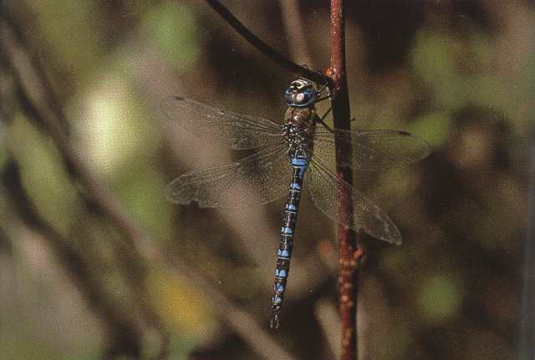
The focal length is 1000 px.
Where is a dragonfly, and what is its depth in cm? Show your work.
Location: (287, 166)
Edges: (167, 116), (420, 159)
Span in the image = sqrt((420 - 167)^2 + (159 - 116)^2) = 257 px
Physical span: about 6.5 cm
Distance from the camera = focal length * physical span / span in the image = 1000 * 6.5 / 257 = 25.3 cm
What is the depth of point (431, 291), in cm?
26.7
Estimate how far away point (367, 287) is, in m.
0.265
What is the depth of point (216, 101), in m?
0.261
